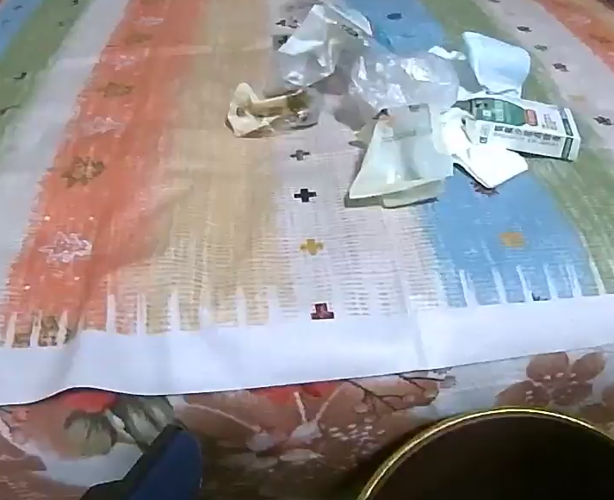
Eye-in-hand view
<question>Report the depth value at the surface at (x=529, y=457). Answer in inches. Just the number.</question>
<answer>14</answer>
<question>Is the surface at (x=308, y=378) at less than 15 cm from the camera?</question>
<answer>No.</answer>
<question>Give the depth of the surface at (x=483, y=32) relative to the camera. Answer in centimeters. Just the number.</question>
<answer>64</answer>
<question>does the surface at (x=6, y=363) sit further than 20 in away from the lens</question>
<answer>No.</answer>
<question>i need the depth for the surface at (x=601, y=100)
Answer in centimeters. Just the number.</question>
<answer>54</answer>
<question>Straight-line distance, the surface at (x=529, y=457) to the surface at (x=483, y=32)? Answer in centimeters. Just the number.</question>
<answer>54</answer>
